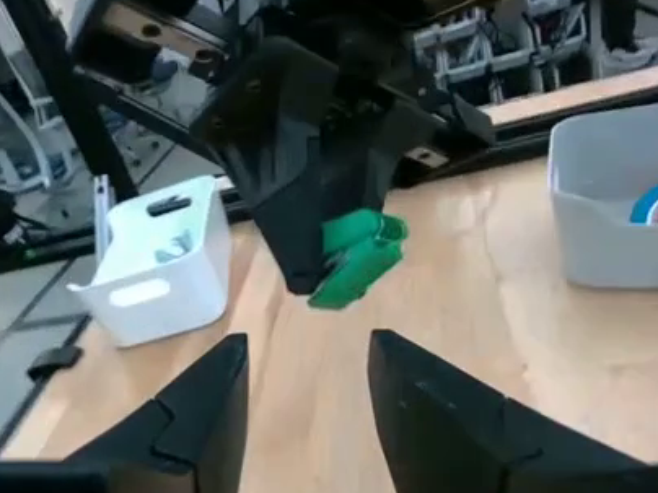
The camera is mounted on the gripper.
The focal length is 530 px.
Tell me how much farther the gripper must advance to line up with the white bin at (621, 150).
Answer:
0.338 m
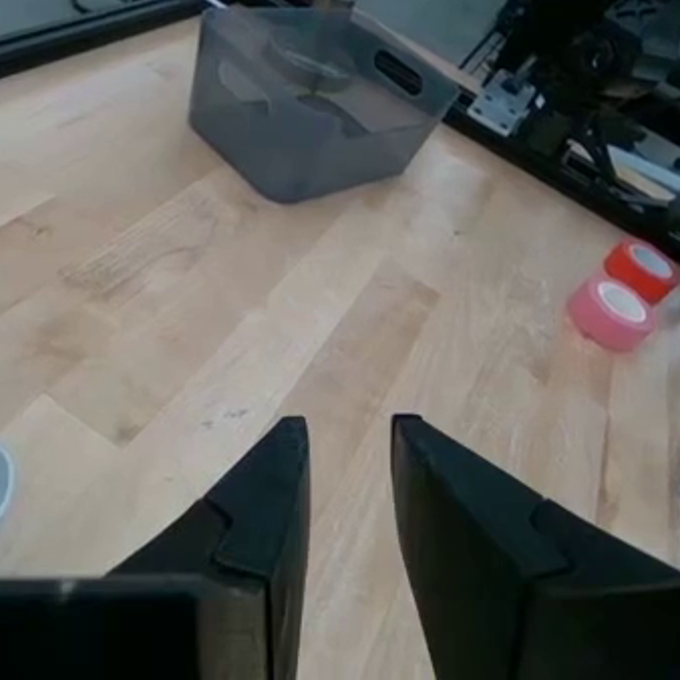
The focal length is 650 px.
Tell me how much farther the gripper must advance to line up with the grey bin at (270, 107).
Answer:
0.364 m
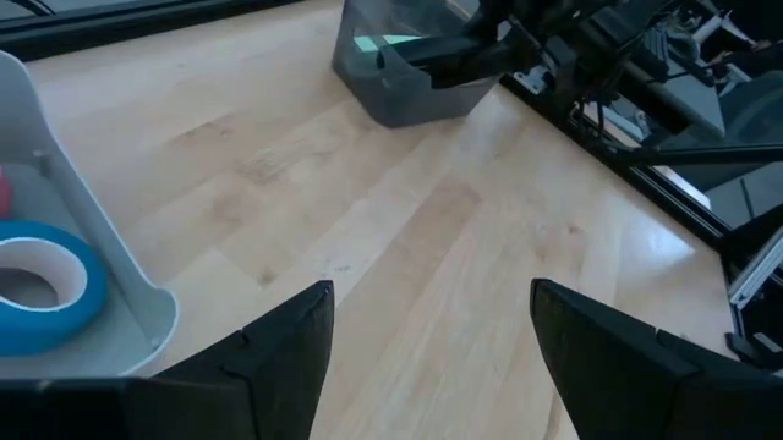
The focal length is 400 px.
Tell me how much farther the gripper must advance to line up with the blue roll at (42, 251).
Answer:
0.089 m
